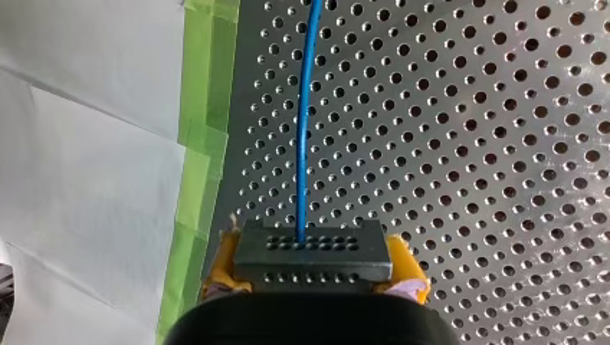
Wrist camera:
The estimated depth of the spot at pixel [347, 176] from the camera is 35.7 centimeters.
The distance between the camera and the perforated table at [468, 130] comes out to 31.4 centimeters.
The picture puts the spot at pixel [220, 109] at a depth of 38.0 centimeters.
The camera sees the spot at pixel [420, 186] at a depth of 33.8 centimeters.
